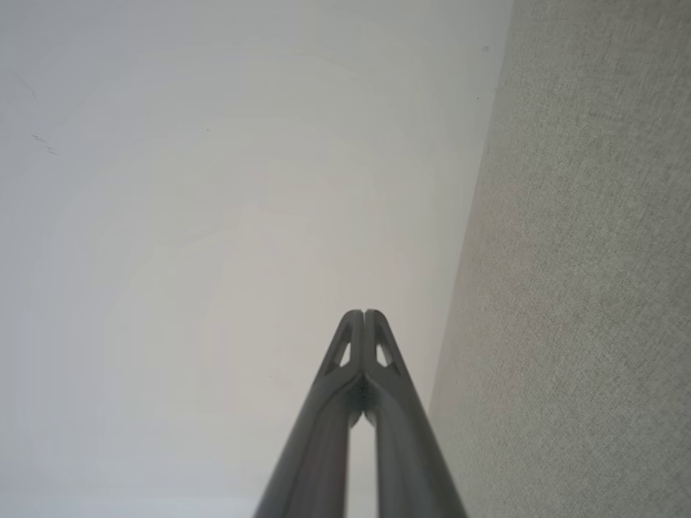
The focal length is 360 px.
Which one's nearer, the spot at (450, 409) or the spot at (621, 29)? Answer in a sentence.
Between the spot at (621, 29) and the spot at (450, 409), the nearer to the camera turns out to be the spot at (621, 29).
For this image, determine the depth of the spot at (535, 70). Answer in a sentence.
The distance from the camera to the spot at (535, 70) is 242 millimetres.
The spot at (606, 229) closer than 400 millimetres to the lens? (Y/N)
Y
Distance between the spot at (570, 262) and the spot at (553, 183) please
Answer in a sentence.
Between the spot at (570, 262) and the spot at (553, 183), the distance is 52 millimetres.
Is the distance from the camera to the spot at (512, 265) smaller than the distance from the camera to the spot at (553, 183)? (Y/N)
N
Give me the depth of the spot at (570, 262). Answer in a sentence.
The spot at (570, 262) appears at a camera distance of 196 millimetres.
